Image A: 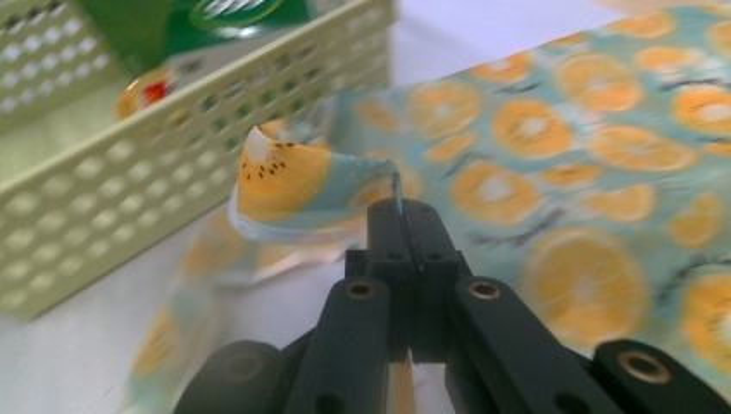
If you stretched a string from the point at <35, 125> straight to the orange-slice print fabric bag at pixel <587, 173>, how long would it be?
16.5 inches
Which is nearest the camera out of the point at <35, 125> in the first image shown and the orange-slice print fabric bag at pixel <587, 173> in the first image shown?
the orange-slice print fabric bag at pixel <587, 173> in the first image shown
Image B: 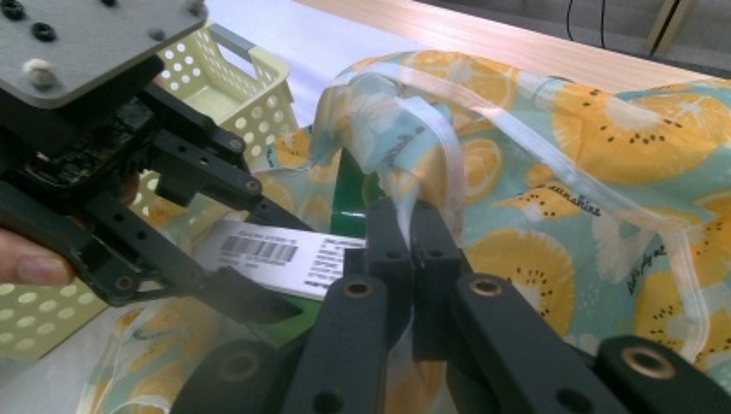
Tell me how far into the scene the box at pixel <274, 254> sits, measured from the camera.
6.3 inches
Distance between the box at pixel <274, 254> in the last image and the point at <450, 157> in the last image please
3.4 inches
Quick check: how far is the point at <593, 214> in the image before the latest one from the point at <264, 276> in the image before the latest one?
7.0 inches
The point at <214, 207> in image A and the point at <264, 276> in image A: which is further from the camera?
the point at <214, 207> in image A
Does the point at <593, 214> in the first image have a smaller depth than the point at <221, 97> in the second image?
yes
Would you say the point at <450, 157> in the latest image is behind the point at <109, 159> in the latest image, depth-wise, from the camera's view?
no
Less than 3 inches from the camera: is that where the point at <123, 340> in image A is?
no
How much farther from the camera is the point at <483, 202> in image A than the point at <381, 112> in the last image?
2.6 inches
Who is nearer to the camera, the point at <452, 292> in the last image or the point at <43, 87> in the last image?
the point at <452, 292> in the last image
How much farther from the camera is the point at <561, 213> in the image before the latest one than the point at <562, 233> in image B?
2.0 inches
